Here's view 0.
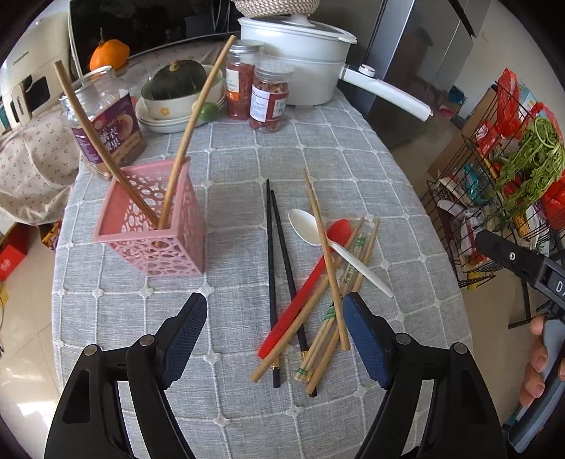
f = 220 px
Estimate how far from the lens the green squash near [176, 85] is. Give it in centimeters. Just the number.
25.5
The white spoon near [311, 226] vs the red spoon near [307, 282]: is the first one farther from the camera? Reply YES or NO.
YES.
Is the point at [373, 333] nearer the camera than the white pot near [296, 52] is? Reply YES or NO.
YES.
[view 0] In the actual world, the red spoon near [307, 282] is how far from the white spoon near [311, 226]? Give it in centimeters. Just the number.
7.4
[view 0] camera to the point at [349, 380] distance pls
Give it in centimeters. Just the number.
18.5
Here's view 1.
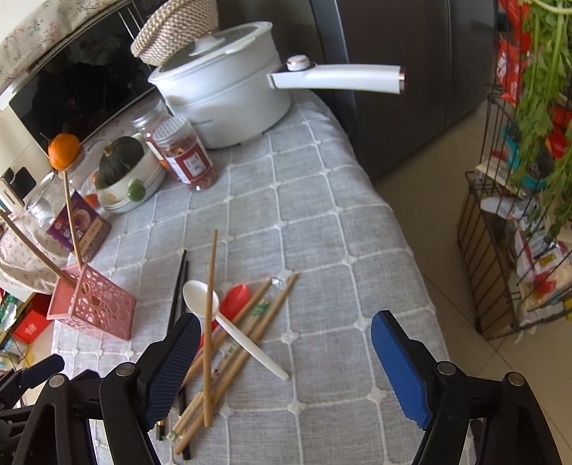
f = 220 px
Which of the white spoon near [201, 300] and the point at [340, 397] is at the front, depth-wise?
point at [340, 397]
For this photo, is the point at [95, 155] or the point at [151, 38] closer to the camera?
point at [151, 38]
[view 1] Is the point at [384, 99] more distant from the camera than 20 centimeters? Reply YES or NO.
YES.
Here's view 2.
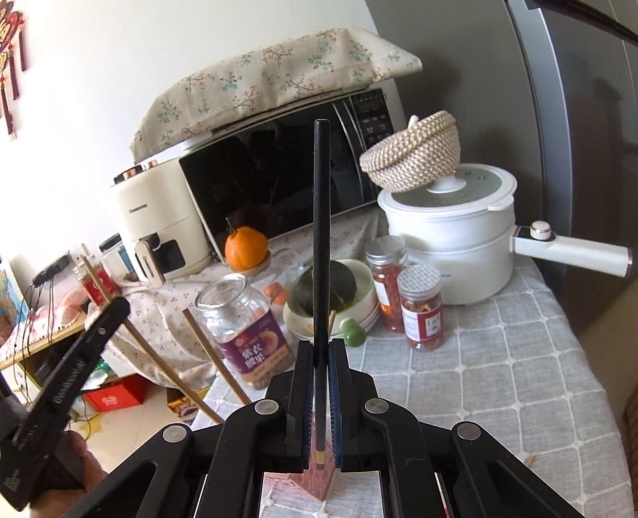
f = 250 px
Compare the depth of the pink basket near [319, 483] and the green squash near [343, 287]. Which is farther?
green squash
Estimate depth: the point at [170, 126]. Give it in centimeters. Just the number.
45.8
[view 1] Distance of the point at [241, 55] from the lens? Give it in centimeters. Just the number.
31.7
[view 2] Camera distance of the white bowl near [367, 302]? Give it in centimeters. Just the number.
45.3
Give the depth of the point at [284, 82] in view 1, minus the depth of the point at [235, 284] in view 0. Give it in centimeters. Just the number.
14.3
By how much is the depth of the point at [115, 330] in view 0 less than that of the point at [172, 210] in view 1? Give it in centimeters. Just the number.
23.0
